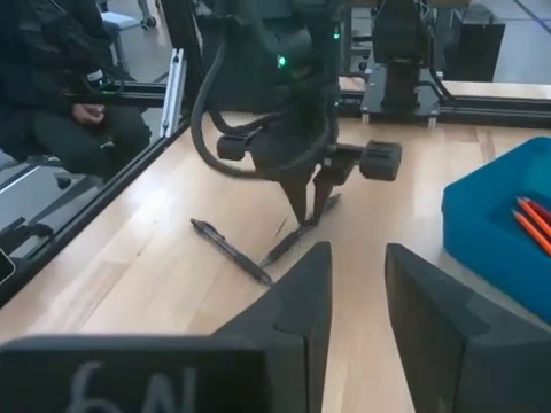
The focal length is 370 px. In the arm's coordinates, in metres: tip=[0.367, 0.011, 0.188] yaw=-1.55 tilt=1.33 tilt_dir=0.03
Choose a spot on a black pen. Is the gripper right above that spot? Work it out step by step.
Black pen: pixel (207, 231)
Spot straight below the gripper: below the picture
Gap right in the picture ≈ -0.146 m
Gap up in the picture ≈ 0.244 m
Picture right, in the arm's axes = (cos(yaw), sin(yaw)) = (cos(-1.55), sin(-1.55)) = (0.021, -1.000)
Picture up, in the arm's axes = (-sin(yaw), cos(yaw)) = (1.000, 0.021)
Move = gap right * picture right + gap up * picture up = -0.146 * (0.021, -1.000) + 0.244 * (1.000, 0.021) = (0.241, 0.151) m
Goal = tip + move = (0.367, 0.011) + (0.241, 0.151) = (0.608, 0.162) m
Length of the move = sqrt(0.241^2 + 0.151^2) = 0.284 m
Lined up (within 0.02 m)? 0.284 >= 0.02, so no
